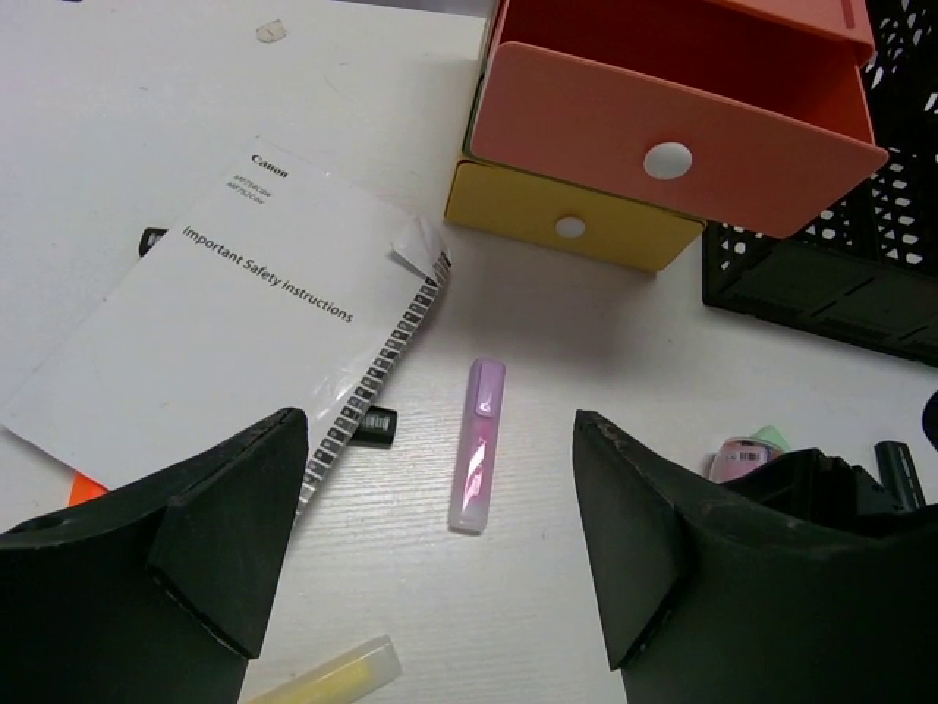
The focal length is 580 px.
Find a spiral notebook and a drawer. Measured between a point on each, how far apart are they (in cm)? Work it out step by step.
Spiral notebook: pixel (287, 294), depth ≈ 38.4 cm
Drawer: pixel (532, 209), depth ≈ 42.9 cm
Difference in the image plane ≈ 18.2 cm
Depth difference = 42.9 - 38.4 = 4.5 cm
Total distance = √(difference in the image plane² + depth difference²) = √(18.2² + 4.5²) = 18.7 cm
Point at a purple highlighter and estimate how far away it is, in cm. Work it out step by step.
Position in the image: (487, 377)
Edge pixels: (466, 531), (488, 359)
Apparent size = √((488 - 466)² + (531 - 359)²) = 173 px
Actual size ≈ 11.6 cm
Depth = focal length × actual size / apparent size = 580 × 11.6 / 173 = 38.9 cm
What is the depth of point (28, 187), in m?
0.41
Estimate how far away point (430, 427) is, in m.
0.39
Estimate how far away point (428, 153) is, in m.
0.49
